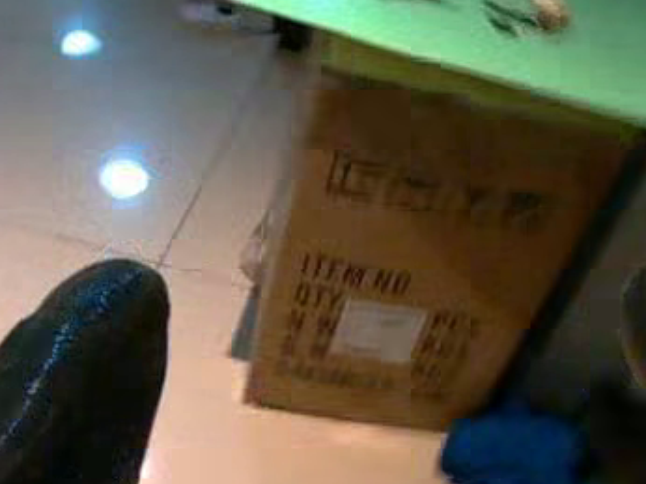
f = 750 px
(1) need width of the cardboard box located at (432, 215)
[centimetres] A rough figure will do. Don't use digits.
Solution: Thirty-two centimetres
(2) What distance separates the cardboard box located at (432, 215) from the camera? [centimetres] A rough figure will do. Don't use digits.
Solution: Seventy-nine centimetres
